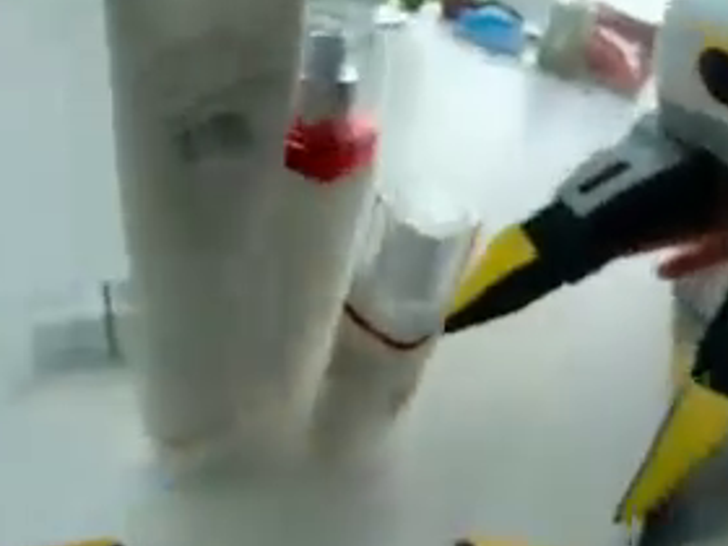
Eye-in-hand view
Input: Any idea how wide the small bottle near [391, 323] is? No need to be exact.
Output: Roughly 3 centimeters.
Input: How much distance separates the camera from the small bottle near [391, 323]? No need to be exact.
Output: Roughly 16 centimeters.
